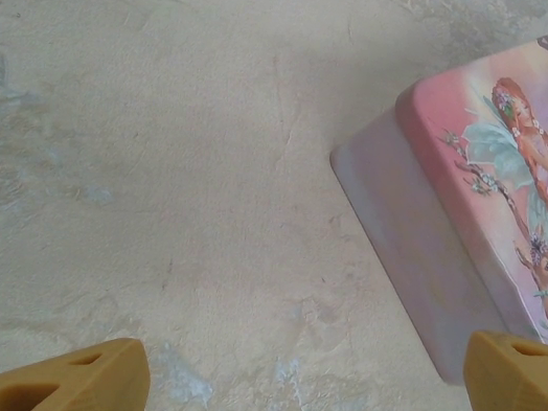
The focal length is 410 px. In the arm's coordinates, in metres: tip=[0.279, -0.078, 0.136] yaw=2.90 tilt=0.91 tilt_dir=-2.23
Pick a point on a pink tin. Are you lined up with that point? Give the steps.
Pink tin: pixel (489, 189)
Spot straight below the gripper: (190, 355)
Offset right in the image ≈ 0.118 m
Offset up in the image ≈ 0.076 m
Image right, in the arm's axes = (cos(yaw), sin(yaw)) = (cos(2.90), sin(2.90)) = (-0.971, 0.239)
Image up, in the arm's axes = (-sin(yaw), cos(yaw)) = (-0.239, -0.971)
Move = offset right × image right + offset up × image up = 0.118 × (-0.971, 0.239) + 0.076 × (-0.239, -0.971) = (-0.133, -0.046) m
Target = tip + move = (0.279, -0.078) + (-0.133, -0.046) = (0.146, -0.124) m
Length of the move = √((-0.133)² + (-0.046)²) = 0.141 m
Lined up (within 0.02 m)? 0.141 ≥ 0.02, so no
